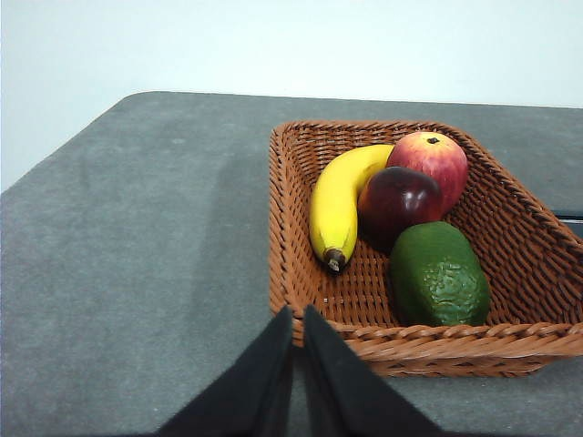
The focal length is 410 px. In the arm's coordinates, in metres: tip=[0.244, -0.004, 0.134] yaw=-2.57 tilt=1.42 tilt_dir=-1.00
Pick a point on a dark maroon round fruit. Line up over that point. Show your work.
Dark maroon round fruit: at (401, 200)
Going straight down, the gripper lands: below the picture
Offset right in the picture ≈ 0.074 m
Offset up in the picture ≈ 0.174 m
Picture right, in the arm's axes = (cos(yaw), sin(yaw)) = (cos(-2.57), sin(-2.57)) = (-0.841, -0.541)
Picture up, in the arm's axes = (-sin(yaw), cos(yaw)) = (0.541, -0.841)
Move = offset right × picture right + offset up × picture up = 0.074 × (-0.841, -0.541) + 0.174 × (0.541, -0.841) = (0.032, -0.186) m
Goal = tip + move = (0.244, -0.004) + (0.032, -0.186) = (0.276, -0.190) m
Distance to move = √(0.032² + (-0.186)²) = 0.189 m
Already lined up (within 0.02 m)? 0.189 ≥ 0.02, so no
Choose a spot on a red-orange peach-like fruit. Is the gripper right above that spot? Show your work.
Red-orange peach-like fruit: at (430, 156)
Going straight down, the gripper lands: below the picture
Offset right in the picture ≈ 0.106 m
Offset up in the picture ≈ 0.226 m
Picture right, in the arm's axes = (cos(yaw), sin(yaw)) = (cos(-2.57), sin(-2.57)) = (-0.841, -0.541)
Picture up, in the arm's axes = (-sin(yaw), cos(yaw)) = (0.541, -0.841)
Move = offset right × picture right + offset up × picture up = 0.106 × (-0.841, -0.541) + 0.226 × (0.541, -0.841) = (0.033, -0.247) m
Goal = tip + move = (0.244, -0.004) + (0.033, -0.247) = (0.277, -0.251) m
Distance to move = √(0.033² + (-0.247)²) = 0.249 m
Lined up (within 0.02 m)? 0.249 ≥ 0.02, so no
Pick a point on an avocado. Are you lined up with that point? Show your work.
Avocado: at (440, 274)
Going straight down, the gripper lands: below the picture
Offset right in the picture ≈ 0.080 m
Offset up in the picture ≈ 0.097 m
Picture right, in the arm's axes = (cos(yaw), sin(yaw)) = (cos(-2.57), sin(-2.57)) = (-0.841, -0.541)
Picture up, in the arm's axes = (-sin(yaw), cos(yaw)) = (0.541, -0.841)
Move = offset right × picture right + offset up × picture up = 0.080 × (-0.841, -0.541) + 0.097 × (0.541, -0.841) = (-0.015, -0.125) m
Goal = tip + move = (0.244, -0.004) + (-0.015, -0.125) = (0.229, -0.129) m
Distance to move = √((-0.015)² + (-0.125)²) = 0.126 m
Lined up (within 0.02 m)? 0.126 ≥ 0.02, so no
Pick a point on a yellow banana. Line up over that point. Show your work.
Yellow banana: at (339, 198)
Going straight down, the gripper lands: below the picture
Offset right in the picture ≈ 0.031 m
Offset up in the picture ≈ 0.193 m
Picture right, in the arm's axes = (cos(yaw), sin(yaw)) = (cos(-2.57), sin(-2.57)) = (-0.841, -0.541)
Picture up, in the arm's axes = (-sin(yaw), cos(yaw)) = (0.541, -0.841)
Move = offset right × picture right + offset up × picture up = 0.031 × (-0.841, -0.541) + 0.193 × (0.541, -0.841) = (0.078, -0.179) m
Goal = tip + move = (0.244, -0.004) + (0.078, -0.179) = (0.322, -0.183) m
Distance to move = √(0.078² + (-0.179)²) = 0.195 m
Already lined up (within 0.02 m)? 0.195 ≥ 0.02, so no
